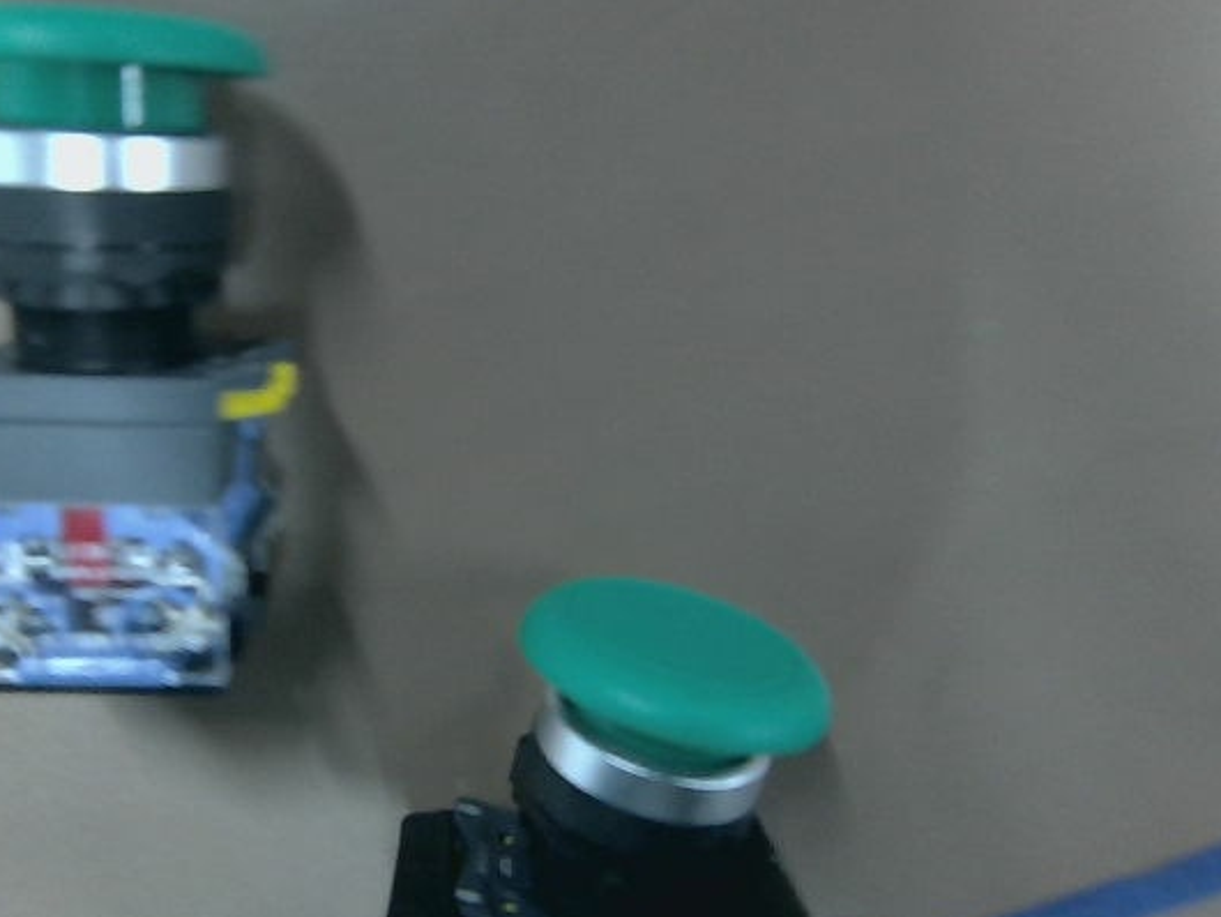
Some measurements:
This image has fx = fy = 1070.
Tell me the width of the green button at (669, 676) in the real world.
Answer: 37 millimetres
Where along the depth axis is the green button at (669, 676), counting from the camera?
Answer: 122 millimetres
